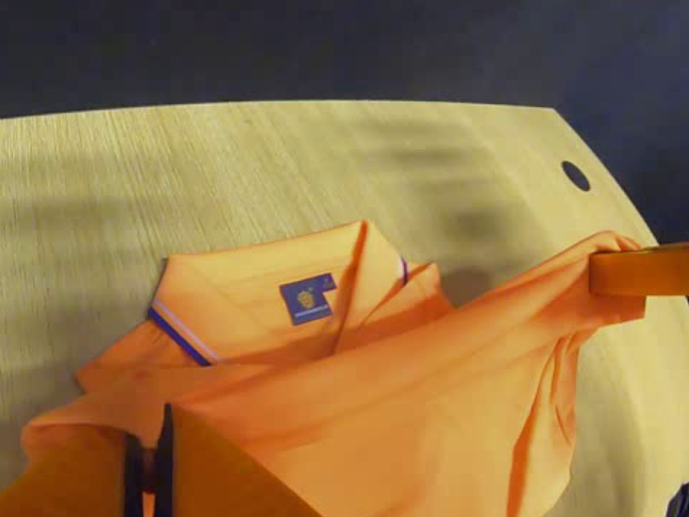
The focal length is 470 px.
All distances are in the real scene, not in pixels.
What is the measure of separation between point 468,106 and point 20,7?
1.714 feet

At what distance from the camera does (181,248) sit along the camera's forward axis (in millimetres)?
293

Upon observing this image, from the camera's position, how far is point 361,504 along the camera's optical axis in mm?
234

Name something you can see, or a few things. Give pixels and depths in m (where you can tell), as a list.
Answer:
- shirt (364,396)
- collar (287,301): 0.297 m

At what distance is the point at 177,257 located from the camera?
27.7cm

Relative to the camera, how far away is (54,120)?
30.7cm

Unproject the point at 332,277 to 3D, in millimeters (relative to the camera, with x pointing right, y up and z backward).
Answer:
(-8, -14, -321)

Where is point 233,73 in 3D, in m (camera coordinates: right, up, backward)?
(-0.086, 0.181, -0.363)

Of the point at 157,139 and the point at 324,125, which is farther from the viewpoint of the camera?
the point at 324,125

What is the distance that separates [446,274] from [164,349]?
230 mm

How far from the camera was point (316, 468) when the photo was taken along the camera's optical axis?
9.14 inches

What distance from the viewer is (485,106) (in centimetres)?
59.5

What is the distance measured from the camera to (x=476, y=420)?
0.30 metres

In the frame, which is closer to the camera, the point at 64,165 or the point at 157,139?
the point at 64,165

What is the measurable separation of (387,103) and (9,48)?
387 mm

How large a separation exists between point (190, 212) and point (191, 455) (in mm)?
236

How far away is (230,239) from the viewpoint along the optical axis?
0.31 metres
